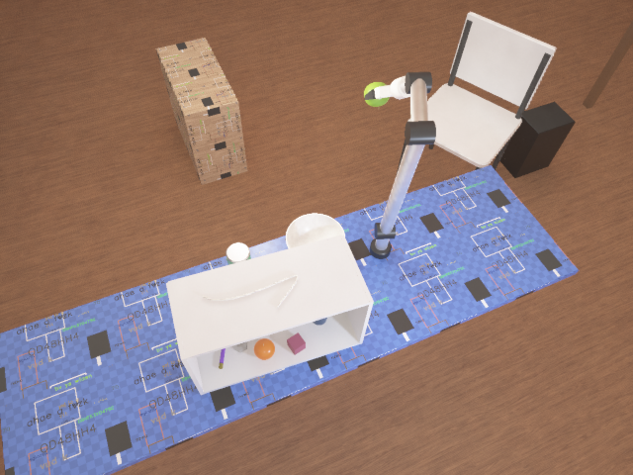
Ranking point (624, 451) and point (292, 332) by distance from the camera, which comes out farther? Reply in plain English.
Point (624, 451) is farther.

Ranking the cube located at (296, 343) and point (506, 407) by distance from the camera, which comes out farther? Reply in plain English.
Point (506, 407) is farther.

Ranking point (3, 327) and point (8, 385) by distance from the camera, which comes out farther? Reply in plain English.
Point (3, 327) is farther.

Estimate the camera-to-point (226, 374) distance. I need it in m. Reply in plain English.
It's about 1.40 m away.

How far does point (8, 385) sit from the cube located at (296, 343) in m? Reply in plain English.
0.81 m

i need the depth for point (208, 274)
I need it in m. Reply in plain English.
Maybe 1.28 m.

